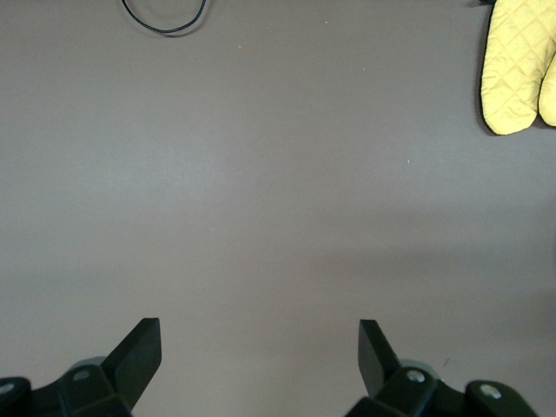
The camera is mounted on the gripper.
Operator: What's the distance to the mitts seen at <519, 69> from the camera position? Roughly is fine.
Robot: Somewhere near 0.57 meters.
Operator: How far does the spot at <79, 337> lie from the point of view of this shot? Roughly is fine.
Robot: About 0.62 meters from the camera.
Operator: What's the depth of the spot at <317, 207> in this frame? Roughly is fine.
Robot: The spot at <317, 207> sits about 0.60 meters away.
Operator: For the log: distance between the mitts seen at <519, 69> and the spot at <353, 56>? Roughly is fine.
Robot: About 0.28 meters apart.
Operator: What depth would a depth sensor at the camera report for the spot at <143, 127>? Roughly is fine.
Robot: Its depth is about 0.59 meters.
